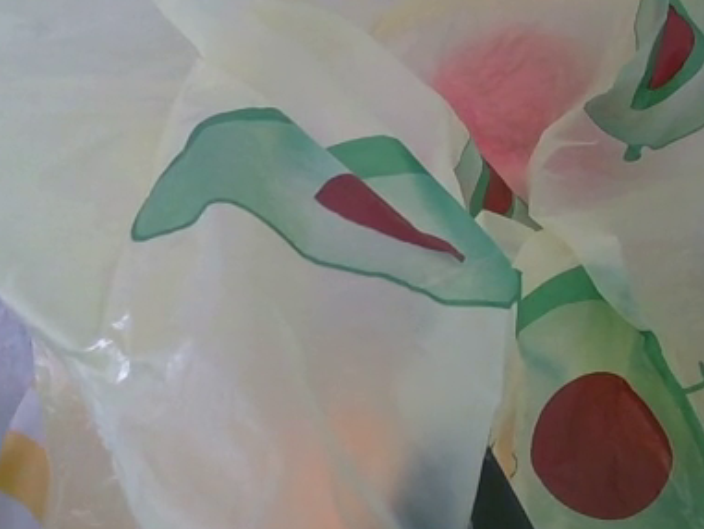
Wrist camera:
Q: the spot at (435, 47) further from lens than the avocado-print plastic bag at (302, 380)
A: yes
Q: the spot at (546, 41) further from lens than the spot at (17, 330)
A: no
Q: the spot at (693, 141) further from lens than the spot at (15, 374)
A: no
